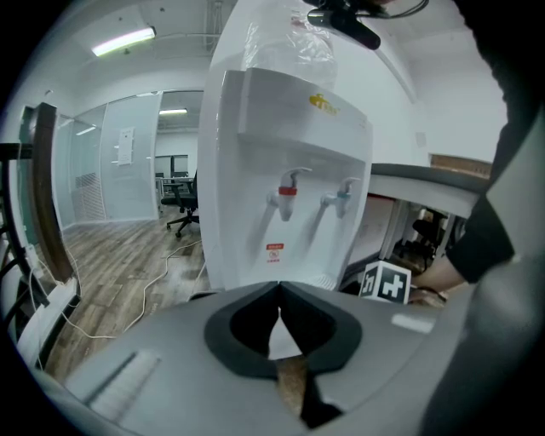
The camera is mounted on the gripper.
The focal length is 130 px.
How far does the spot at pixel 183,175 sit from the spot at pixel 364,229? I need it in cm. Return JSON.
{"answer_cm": 559.0}
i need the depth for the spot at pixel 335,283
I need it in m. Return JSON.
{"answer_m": 0.280}
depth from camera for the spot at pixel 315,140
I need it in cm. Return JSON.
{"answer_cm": 16.3}
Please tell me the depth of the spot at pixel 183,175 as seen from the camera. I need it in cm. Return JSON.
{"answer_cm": 420.3}
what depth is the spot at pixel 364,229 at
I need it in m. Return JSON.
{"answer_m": 0.851}
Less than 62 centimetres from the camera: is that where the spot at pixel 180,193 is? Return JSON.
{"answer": false}
